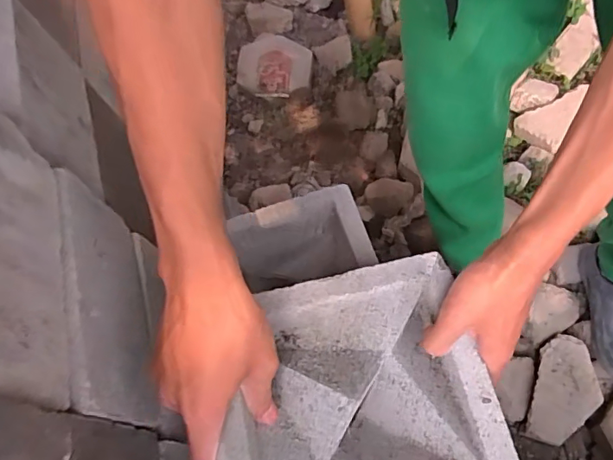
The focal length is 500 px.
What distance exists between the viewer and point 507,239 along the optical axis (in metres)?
0.331

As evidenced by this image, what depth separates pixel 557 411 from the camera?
0.795 meters

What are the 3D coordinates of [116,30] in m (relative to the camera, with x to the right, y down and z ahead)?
(-0.103, -0.114, 0.323)

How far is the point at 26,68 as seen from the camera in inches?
19.58

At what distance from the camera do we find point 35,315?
0.340 m

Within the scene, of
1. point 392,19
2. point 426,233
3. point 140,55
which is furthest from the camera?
point 392,19

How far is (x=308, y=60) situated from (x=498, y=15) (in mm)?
1029

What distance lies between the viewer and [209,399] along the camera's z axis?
1.093 feet

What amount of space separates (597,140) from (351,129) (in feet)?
3.445

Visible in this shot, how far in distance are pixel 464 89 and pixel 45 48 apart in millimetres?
425

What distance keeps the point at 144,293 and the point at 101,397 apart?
139 millimetres

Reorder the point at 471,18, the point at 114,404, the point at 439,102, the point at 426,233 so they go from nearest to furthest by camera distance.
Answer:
the point at 114,404 → the point at 471,18 → the point at 439,102 → the point at 426,233

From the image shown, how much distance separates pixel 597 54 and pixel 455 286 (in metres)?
1.275

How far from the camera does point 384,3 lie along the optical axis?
150.4cm

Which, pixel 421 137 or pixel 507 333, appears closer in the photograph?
pixel 507 333

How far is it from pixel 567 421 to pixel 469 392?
588 mm

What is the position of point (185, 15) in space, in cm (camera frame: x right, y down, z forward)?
(-6.8, -13.0, 33.5)

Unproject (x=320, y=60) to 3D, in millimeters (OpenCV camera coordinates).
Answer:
(56, -488, 1490)

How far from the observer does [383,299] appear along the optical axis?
40.6 cm

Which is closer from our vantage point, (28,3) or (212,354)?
(212,354)

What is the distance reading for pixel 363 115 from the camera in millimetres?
1331

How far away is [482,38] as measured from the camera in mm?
528

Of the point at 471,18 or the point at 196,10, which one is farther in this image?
the point at 471,18
